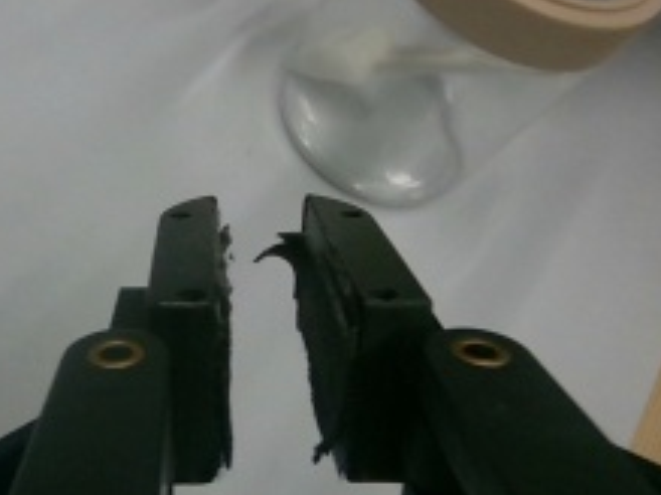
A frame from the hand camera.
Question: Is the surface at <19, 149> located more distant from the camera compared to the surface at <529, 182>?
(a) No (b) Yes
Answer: a

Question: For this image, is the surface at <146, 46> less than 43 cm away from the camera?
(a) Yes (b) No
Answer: a

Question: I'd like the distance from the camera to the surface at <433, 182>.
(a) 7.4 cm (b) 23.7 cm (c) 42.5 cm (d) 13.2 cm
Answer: b

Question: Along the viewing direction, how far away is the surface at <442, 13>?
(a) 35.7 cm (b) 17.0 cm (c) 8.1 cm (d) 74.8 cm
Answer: b

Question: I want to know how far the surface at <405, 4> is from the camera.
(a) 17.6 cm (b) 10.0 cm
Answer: a

